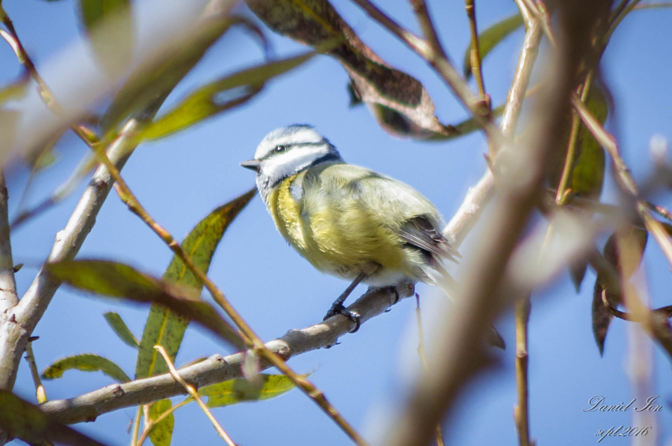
Edge to edge, the tree branch located at column 212, row 367 spans 0.9 cm.
Of the tree branch located at column 212, row 367 and the green leaf located at column 141, row 292, the more distant from the viewpoint is the tree branch.
